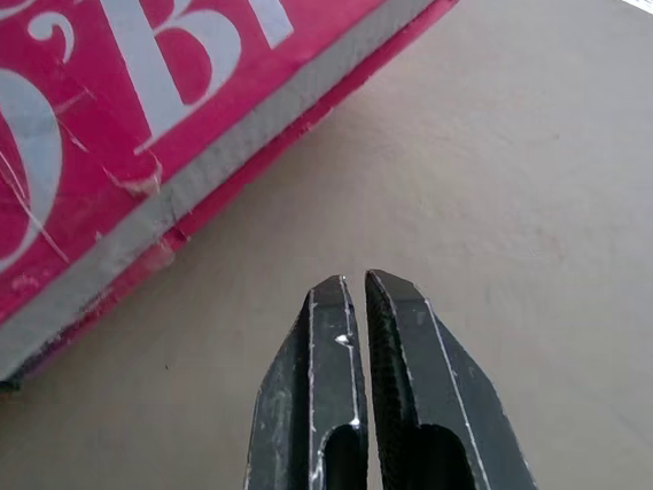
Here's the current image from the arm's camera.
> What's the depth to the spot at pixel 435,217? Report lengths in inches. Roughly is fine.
around 5 inches
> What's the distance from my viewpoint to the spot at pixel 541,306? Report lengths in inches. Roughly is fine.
around 5 inches
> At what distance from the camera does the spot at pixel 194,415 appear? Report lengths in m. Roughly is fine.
around 0.11 meters
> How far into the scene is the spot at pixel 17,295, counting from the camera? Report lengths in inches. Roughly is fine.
around 3 inches
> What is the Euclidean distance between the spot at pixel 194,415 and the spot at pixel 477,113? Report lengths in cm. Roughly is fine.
around 12 centimeters
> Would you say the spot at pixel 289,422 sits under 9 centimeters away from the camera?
yes
